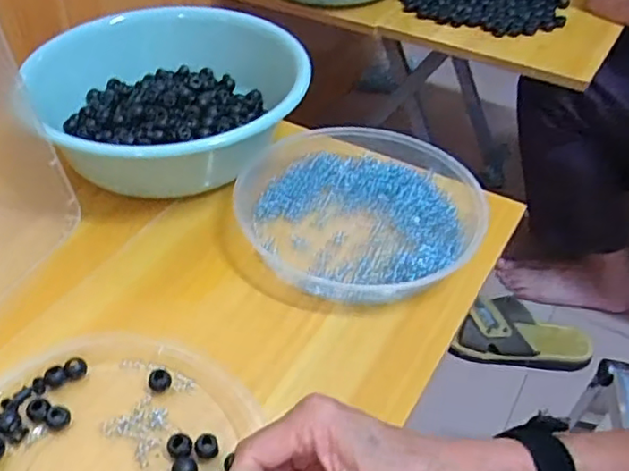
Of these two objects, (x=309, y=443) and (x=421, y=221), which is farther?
(x=421, y=221)

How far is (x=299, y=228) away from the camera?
0.60m

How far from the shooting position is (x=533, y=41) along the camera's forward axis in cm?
91.3

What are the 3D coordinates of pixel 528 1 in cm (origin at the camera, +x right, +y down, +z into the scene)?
(31.1, -34.8, 96.8)

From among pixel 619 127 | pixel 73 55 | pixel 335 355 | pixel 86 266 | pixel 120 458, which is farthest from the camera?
pixel 619 127

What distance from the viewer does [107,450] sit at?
0.42m

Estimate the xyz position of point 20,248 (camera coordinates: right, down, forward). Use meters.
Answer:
(-0.282, 0.013, 0.552)

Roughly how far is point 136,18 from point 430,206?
0.40 m

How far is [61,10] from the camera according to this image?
727mm

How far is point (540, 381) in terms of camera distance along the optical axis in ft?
3.54

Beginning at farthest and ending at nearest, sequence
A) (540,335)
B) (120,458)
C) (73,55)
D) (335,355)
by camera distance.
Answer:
(540,335) → (73,55) → (335,355) → (120,458)

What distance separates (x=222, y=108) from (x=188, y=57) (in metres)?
0.10

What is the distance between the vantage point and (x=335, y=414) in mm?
315

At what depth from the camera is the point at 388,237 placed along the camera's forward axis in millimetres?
589

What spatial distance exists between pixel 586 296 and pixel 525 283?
0.344 feet

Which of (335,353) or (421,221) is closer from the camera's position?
(335,353)

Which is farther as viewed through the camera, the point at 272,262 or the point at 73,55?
the point at 73,55

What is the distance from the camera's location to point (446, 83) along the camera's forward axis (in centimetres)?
157.5

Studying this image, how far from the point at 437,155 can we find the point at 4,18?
0.54 m

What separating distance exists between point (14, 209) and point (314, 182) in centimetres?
30.8

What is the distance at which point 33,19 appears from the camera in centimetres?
72.3

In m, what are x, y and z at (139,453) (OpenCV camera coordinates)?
(-0.124, 0.154, 0.414)

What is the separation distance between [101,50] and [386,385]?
0.50 metres
